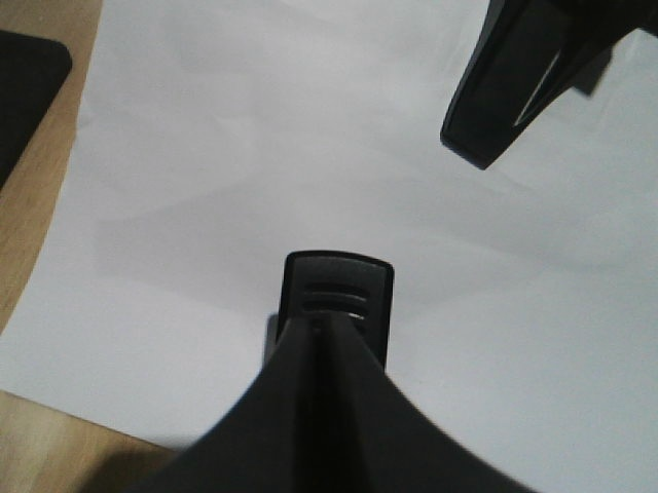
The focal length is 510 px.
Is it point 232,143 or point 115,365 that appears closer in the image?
point 115,365

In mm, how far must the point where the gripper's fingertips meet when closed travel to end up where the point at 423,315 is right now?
118

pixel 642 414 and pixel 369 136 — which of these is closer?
pixel 642 414

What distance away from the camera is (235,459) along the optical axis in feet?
0.210

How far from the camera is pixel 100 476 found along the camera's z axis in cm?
19.8

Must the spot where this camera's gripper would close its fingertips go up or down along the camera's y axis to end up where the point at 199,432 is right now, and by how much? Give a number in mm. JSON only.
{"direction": "down", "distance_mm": 53}

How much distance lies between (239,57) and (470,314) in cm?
19.4

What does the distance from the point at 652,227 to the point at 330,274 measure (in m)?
0.204

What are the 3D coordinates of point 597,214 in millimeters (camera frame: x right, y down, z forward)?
(142, -5, 255)

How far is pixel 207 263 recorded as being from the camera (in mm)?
237

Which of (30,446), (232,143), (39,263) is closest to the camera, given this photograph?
(30,446)

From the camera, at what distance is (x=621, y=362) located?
0.729 ft

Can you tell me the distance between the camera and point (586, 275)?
0.787 feet

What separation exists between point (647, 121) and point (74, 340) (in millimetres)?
312

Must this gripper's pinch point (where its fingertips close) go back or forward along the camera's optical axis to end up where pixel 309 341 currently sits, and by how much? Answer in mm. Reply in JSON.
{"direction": "back", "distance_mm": 19}

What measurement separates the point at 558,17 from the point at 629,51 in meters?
0.164

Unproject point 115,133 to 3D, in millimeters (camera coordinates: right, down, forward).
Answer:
(-106, -49, 272)

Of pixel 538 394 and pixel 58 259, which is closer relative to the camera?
pixel 538 394

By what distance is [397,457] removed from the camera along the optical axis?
65 millimetres

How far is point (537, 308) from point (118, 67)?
25.8 centimetres

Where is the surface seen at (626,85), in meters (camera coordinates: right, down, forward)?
(0.177, -0.079, 0.288)

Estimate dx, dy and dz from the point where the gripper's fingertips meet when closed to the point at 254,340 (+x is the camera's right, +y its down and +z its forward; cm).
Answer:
(-2.6, 2.1, 10.0)

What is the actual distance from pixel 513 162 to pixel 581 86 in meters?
0.068

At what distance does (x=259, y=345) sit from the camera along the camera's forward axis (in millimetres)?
220

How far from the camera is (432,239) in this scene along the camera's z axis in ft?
0.805

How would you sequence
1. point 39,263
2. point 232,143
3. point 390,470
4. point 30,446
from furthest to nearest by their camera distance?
point 232,143 > point 39,263 > point 30,446 > point 390,470

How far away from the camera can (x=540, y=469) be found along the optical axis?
0.201 m
